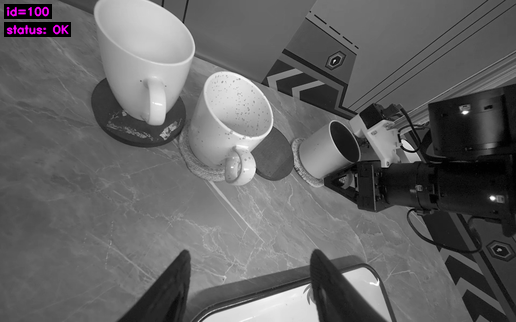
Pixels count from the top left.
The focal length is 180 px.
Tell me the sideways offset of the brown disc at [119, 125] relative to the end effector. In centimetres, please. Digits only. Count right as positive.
-15.6
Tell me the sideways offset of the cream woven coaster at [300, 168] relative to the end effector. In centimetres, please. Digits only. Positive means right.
10.0
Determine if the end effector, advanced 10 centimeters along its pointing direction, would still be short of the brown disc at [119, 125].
Yes.
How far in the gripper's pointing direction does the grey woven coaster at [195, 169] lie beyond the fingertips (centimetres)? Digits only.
15.5
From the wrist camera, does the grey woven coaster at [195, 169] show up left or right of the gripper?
left
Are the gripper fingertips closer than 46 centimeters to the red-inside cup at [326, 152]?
Yes.
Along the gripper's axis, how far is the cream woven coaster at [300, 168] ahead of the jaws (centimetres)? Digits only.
25.0
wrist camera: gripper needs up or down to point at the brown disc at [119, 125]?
up
